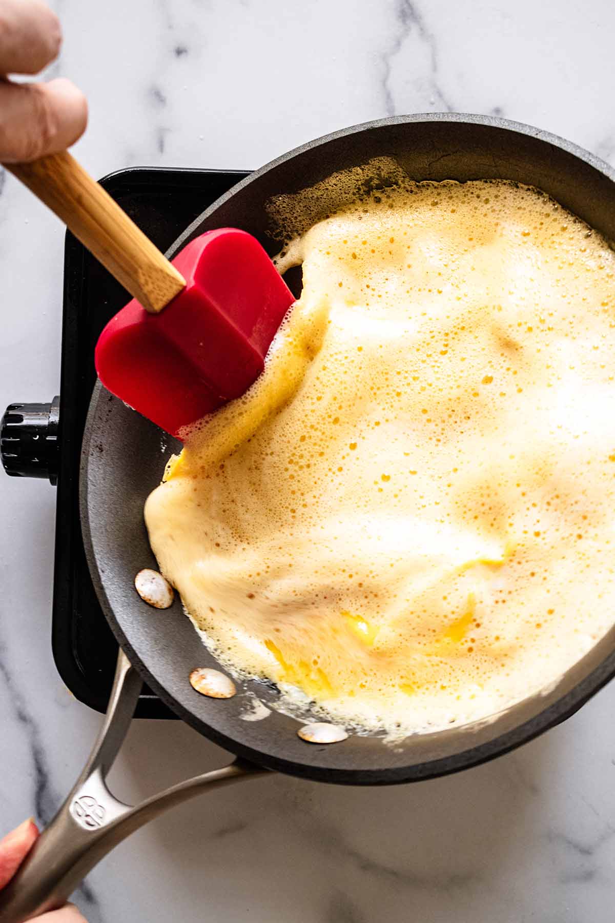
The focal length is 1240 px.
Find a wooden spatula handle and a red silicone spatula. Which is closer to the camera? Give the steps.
Wooden spatula handle: pixel (101, 228), depth ≈ 41.5 cm
Red silicone spatula: pixel (170, 301), depth ≈ 46.1 cm
Compare the depths: 41.5 < 46.1
Closer: wooden spatula handle
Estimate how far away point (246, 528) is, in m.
0.53
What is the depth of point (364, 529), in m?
0.50
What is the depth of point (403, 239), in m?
0.53
